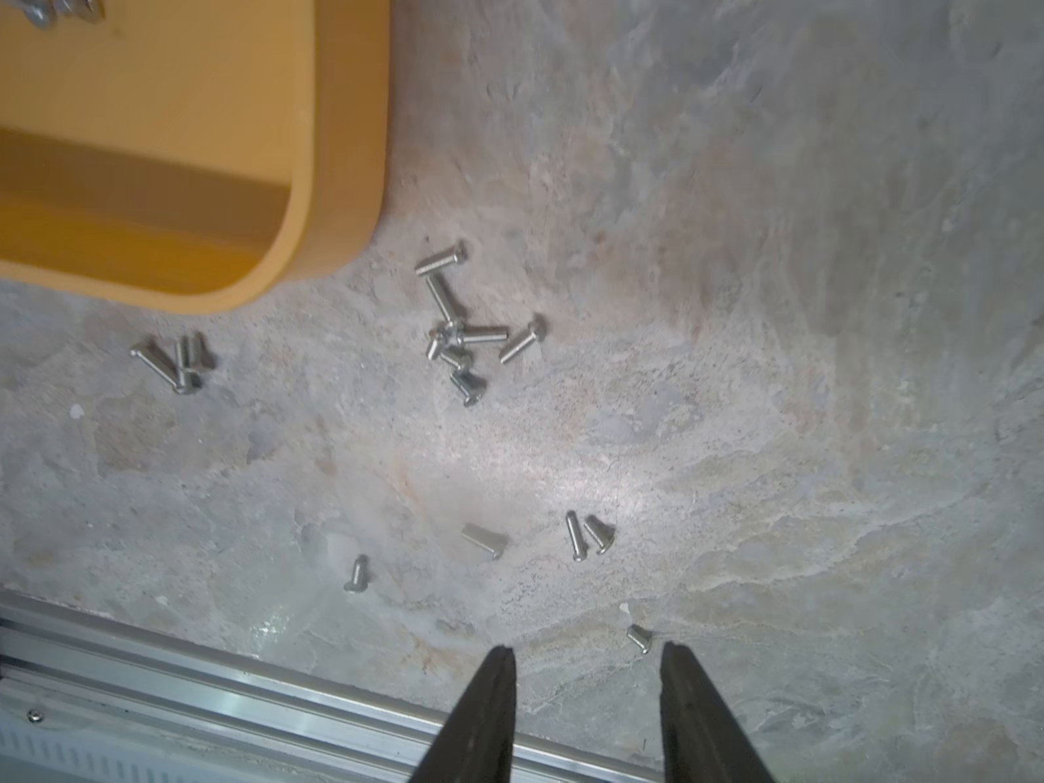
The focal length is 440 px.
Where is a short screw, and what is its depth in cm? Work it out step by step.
Location: (569, 517)
Edge pixels: (571, 510), (581, 560)
Size in the image = √((581 - 571)² + (560 - 510)²) = 51 px
True size ≈ 2.5 cm
Depth = focal length × true size / size in the image = 440 × 2.5 / 51 = 21.6 cm
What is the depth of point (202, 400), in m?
0.227
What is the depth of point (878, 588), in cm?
22.1
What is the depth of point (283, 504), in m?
0.241
